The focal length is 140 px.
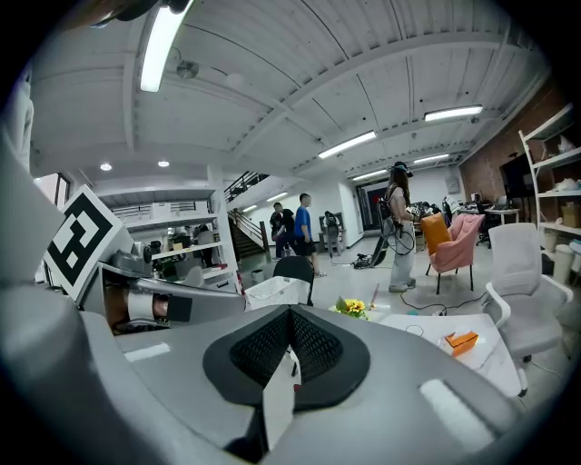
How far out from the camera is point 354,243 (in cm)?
503.4

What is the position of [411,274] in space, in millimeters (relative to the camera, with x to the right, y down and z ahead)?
(1918, 601, 1724)

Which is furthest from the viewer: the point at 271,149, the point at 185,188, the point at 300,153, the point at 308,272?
the point at 300,153

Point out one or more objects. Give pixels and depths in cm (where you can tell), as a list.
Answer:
- orange box (461, 341)
- flowers (349, 310): 60.2 cm

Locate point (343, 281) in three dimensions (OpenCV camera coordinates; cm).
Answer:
(89.1, 76.3, 217.8)

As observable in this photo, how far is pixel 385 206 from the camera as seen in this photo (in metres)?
1.37

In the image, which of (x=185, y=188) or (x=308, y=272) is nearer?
(x=308, y=272)

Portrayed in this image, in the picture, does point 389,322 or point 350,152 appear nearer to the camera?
point 389,322

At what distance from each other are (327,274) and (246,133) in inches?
123.26

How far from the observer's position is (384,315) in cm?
65.4

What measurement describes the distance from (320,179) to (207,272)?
4.57 metres

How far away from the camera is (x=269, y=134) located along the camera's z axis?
2279 mm

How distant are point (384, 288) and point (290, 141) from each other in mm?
3226

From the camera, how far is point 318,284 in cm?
230.3

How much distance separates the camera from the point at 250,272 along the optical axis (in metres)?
2.89

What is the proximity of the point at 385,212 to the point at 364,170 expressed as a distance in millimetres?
4003

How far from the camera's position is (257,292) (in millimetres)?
1052

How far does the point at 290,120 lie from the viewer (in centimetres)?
196.2
